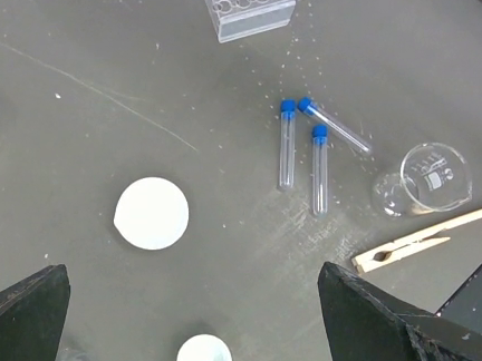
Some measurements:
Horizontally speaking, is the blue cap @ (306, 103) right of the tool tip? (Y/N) Y
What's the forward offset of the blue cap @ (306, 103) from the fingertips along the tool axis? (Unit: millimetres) 280 millimetres
